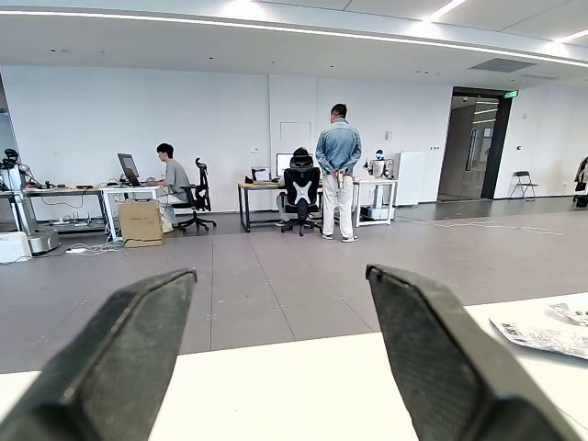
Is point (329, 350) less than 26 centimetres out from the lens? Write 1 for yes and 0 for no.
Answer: 0
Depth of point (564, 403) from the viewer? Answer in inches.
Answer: 11.2 inches.
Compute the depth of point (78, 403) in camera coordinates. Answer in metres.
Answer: It's 0.052 metres away.
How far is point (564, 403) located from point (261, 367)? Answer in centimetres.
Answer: My estimate is 33.1 centimetres.
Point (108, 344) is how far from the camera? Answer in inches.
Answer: That's 2.3 inches.
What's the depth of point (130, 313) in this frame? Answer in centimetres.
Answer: It's about 6.6 centimetres away.
